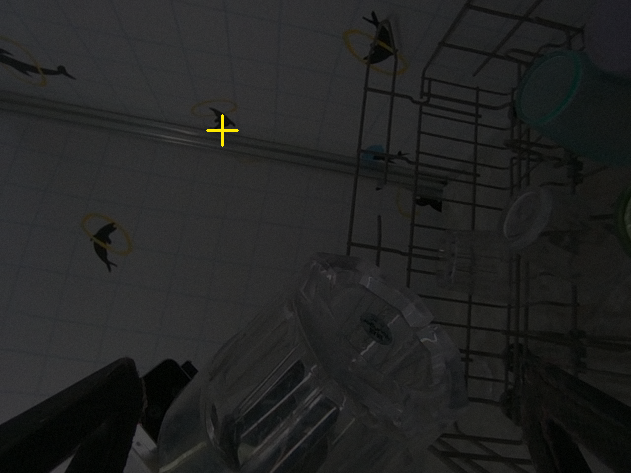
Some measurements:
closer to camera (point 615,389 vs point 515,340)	point 615,389
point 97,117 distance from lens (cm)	77.8
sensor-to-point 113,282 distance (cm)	74.4
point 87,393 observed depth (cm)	7.4
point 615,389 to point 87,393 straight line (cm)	42.5
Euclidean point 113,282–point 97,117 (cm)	33.7
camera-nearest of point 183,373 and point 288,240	point 183,373
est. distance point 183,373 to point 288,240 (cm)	56.6
